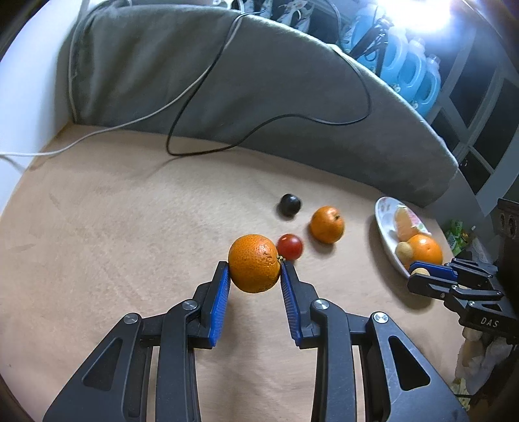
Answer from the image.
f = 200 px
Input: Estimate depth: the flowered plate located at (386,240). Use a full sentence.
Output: The z-distance from the camera to the flowered plate located at (386,240) is 0.213 meters.
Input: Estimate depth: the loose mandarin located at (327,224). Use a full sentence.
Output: The z-distance from the camera to the loose mandarin located at (327,224) is 0.199 meters.
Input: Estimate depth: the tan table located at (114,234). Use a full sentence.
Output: The z-distance from the camera to the tan table located at (114,234) is 0.138 meters.
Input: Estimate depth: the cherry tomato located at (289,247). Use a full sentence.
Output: The z-distance from the camera to the cherry tomato located at (289,247) is 0.175 meters.
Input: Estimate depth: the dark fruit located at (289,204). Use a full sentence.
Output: The z-distance from the camera to the dark fruit located at (289,204) is 0.215 meters.
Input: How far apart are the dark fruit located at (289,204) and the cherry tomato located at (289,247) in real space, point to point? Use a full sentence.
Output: The straight-line distance between the dark fruit located at (289,204) and the cherry tomato located at (289,247) is 0.057 meters.
